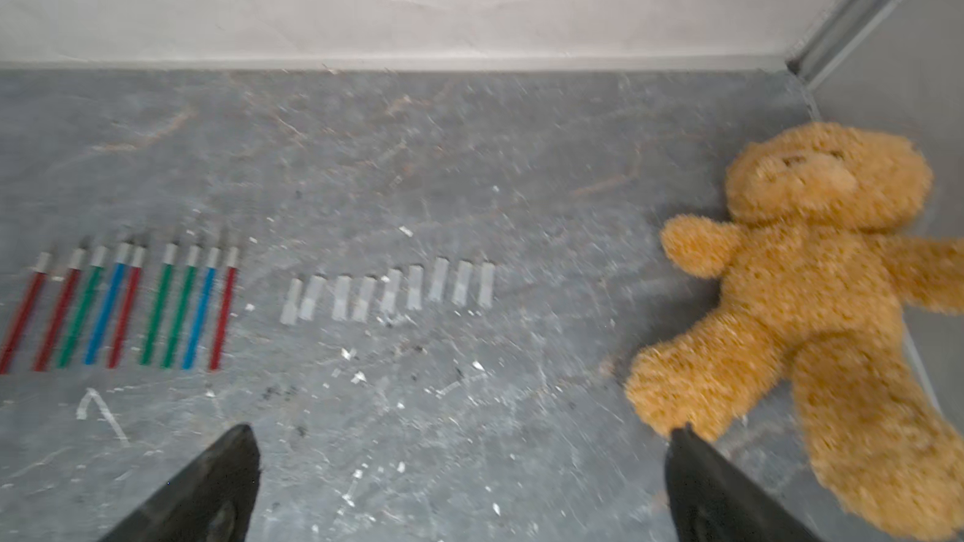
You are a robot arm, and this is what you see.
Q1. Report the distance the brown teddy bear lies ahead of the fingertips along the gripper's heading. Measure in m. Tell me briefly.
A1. 0.193 m more.

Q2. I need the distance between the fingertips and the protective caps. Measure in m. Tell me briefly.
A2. Approximately 0.324 m.

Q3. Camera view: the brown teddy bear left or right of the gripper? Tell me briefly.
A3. Right, that's it.

